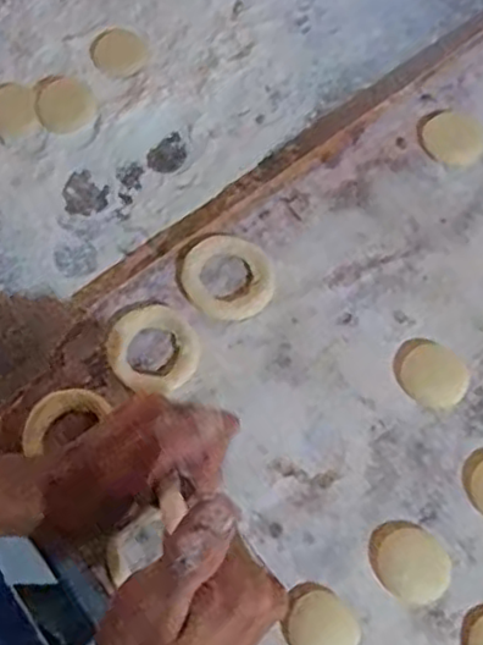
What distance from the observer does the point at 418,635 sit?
49.9cm

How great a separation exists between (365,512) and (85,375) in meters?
0.20

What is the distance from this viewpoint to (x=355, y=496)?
1.691ft

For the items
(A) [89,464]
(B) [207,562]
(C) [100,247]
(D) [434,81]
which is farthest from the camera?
(D) [434,81]

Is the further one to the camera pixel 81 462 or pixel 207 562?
pixel 81 462

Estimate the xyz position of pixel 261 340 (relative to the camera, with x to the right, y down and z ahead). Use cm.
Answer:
(1.2, 1.1, 53.5)

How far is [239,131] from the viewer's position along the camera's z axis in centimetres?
60.4

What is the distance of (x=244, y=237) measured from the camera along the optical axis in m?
0.55

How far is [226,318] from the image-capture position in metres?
0.53

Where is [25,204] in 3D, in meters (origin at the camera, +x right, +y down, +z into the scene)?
(-0.163, -0.089, 0.555)

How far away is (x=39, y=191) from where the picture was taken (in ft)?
1.84

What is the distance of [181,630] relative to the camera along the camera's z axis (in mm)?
328

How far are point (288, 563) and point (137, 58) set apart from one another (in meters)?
0.39

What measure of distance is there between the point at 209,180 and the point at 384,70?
18.8 centimetres

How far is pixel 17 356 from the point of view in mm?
515

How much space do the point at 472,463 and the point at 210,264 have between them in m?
0.21

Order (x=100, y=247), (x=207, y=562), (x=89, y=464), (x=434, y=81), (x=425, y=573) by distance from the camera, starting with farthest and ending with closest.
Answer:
(x=434, y=81) → (x=100, y=247) → (x=425, y=573) → (x=89, y=464) → (x=207, y=562)

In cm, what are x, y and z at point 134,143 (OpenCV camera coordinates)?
(-8.2, -13.8, 57.4)

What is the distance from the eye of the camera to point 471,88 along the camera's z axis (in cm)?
62.1

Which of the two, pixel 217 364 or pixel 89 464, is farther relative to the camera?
pixel 217 364

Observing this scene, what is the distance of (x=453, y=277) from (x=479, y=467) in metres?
0.13

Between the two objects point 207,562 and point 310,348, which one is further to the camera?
point 310,348

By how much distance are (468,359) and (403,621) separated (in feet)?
0.58
